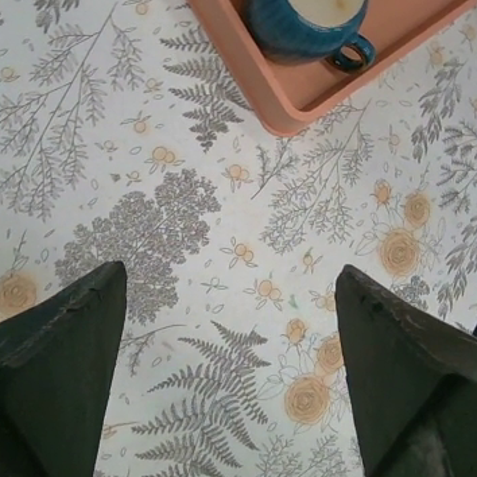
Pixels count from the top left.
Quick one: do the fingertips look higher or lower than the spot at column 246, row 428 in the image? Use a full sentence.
In the image, the fingertips appear higher than the spot at column 246, row 428.
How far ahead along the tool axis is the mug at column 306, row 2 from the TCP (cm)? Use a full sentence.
To be level with the mug at column 306, row 2, the gripper must still advance 24.3 cm.
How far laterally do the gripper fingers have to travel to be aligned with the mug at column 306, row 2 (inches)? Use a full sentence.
To line the gripper up with the mug at column 306, row 2, it needs to move 1.8 in to the right.
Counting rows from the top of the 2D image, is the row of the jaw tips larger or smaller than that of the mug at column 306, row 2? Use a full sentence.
The row number is larger for the jaw tips.
